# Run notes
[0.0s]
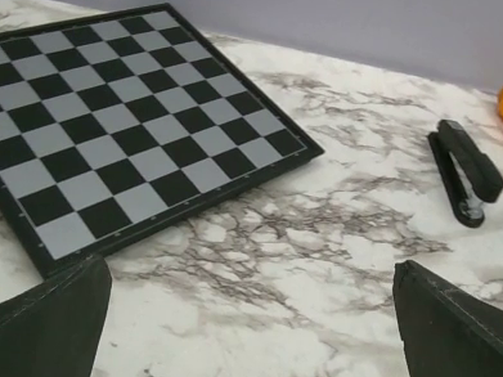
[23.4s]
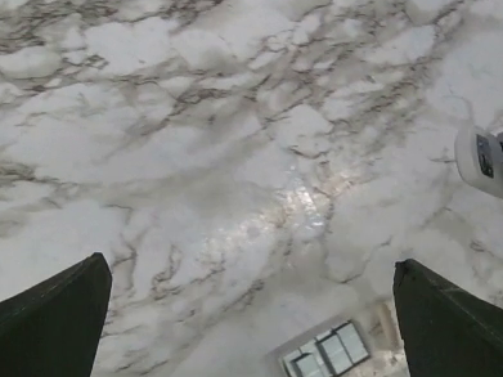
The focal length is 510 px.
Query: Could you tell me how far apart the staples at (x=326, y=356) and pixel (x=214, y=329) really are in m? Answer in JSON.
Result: {"estimate_m": 0.072}
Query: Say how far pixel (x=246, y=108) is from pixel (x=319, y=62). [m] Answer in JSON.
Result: {"estimate_m": 0.074}
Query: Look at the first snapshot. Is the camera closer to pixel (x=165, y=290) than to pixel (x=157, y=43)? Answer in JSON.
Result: {"estimate": true}
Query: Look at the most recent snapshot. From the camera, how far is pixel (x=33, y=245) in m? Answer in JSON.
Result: {"estimate_m": 0.300}
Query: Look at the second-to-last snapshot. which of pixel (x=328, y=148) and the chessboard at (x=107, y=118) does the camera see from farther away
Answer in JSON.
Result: {"estimate": "pixel (x=328, y=148)"}
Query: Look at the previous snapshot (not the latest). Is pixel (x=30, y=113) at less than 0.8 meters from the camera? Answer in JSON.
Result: {"estimate": true}
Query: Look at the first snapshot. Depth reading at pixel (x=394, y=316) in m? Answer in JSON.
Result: {"estimate_m": 0.460}
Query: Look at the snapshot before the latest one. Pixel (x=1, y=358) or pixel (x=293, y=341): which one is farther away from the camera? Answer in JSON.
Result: {"estimate": "pixel (x=293, y=341)"}
